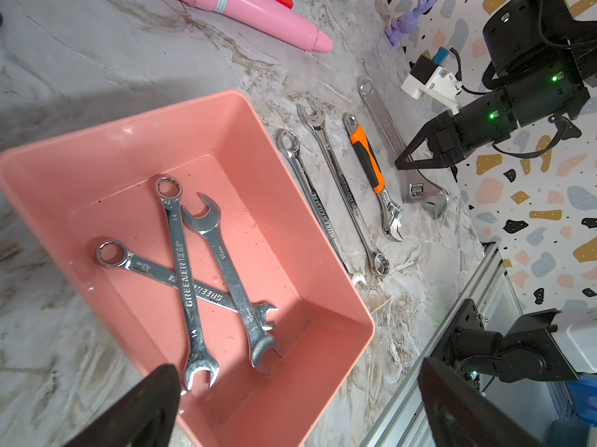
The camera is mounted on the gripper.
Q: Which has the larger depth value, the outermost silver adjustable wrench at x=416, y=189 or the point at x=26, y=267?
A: the outermost silver adjustable wrench at x=416, y=189
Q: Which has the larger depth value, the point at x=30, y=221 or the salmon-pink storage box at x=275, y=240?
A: the salmon-pink storage box at x=275, y=240
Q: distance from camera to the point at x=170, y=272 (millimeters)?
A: 218 millimeters
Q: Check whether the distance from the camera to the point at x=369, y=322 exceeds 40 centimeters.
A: no
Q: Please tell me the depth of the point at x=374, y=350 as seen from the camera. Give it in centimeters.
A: 34.0 centimeters
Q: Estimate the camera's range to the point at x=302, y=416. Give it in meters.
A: 0.193 meters
